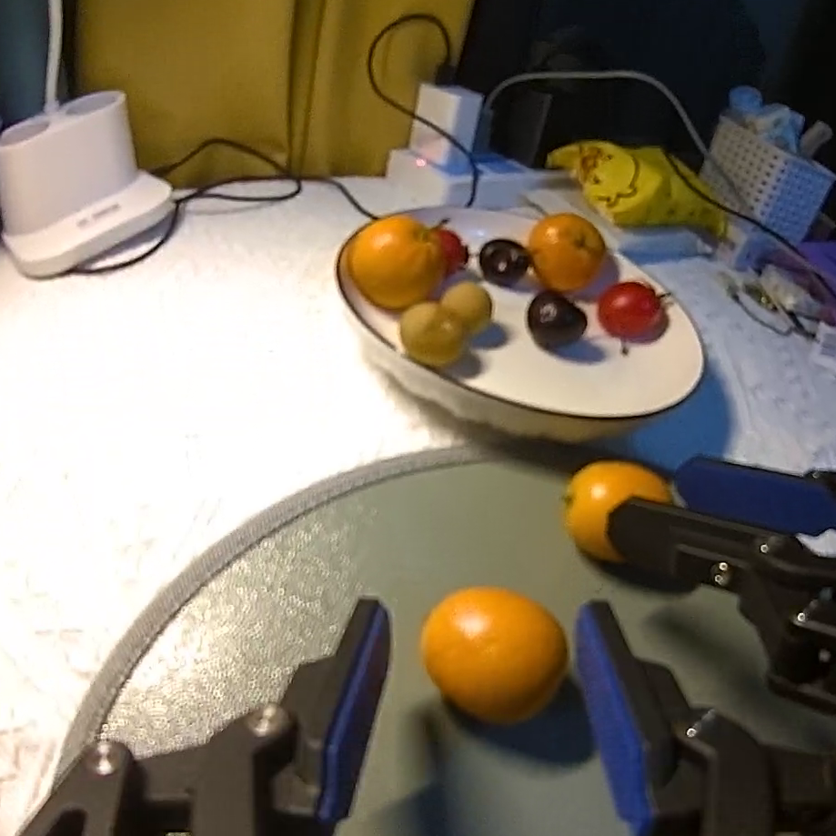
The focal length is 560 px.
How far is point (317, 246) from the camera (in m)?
0.290
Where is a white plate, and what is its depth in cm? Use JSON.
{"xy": [601, 386], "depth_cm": 25.0}
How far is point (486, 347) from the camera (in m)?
0.247
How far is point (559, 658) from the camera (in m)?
0.131
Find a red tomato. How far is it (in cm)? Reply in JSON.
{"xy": [631, 312], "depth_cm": 26.8}
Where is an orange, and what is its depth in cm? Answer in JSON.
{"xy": [495, 653], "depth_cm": 12.5}
